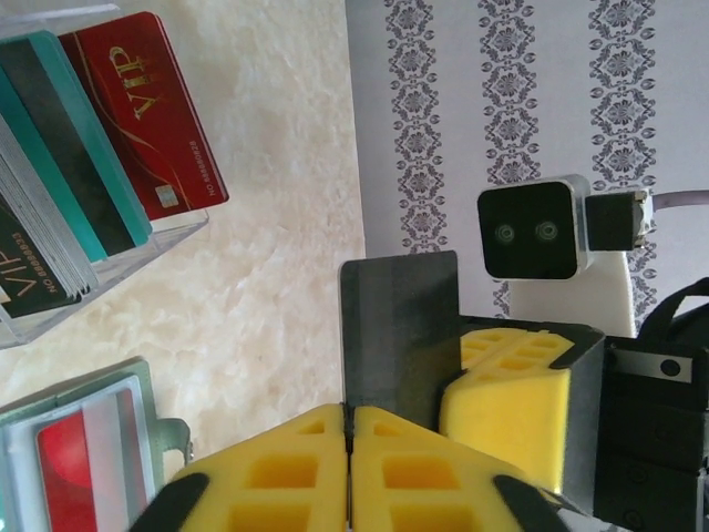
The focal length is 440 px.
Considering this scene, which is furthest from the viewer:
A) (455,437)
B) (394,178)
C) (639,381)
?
(394,178)

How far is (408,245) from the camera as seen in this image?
0.682 metres

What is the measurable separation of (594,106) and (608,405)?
52.9 centimetres

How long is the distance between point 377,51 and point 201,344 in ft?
1.771

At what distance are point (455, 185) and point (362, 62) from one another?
9.41 inches

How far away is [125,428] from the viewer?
0.239 meters

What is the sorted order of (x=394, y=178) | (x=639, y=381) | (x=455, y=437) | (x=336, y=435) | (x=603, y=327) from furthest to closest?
(x=394, y=178) → (x=603, y=327) → (x=639, y=381) → (x=455, y=437) → (x=336, y=435)

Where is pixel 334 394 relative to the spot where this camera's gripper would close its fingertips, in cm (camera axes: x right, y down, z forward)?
(-1.6, 11.3, 42.2)

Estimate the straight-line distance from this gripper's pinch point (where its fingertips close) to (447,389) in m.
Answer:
0.040

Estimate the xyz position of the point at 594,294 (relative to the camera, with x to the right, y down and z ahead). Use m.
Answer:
(0.104, 0.010, 0.181)

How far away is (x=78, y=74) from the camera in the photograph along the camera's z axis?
7.27 inches

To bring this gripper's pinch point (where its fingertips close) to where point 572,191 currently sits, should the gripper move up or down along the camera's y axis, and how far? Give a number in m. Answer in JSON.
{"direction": "up", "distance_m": 0.065}

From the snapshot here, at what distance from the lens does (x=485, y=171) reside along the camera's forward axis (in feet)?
2.051

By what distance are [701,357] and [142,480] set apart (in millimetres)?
277

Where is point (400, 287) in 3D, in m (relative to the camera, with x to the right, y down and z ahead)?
(0.013, 0.004, 0.106)

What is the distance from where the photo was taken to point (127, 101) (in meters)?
0.192

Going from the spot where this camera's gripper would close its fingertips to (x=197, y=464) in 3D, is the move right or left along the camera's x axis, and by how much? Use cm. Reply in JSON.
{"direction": "left", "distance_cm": 2.4}

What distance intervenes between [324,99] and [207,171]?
1.153 ft

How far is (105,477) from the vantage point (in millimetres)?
226

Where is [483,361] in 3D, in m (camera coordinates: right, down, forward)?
(0.044, 0.029, 0.139)

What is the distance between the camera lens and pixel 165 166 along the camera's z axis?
206 millimetres

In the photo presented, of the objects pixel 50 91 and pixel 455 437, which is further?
pixel 50 91

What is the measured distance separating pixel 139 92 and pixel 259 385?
0.259 meters

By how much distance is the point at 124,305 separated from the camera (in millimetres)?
254

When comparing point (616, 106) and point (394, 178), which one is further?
point (394, 178)

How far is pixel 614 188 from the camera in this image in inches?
22.32

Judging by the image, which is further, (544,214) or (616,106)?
(616,106)
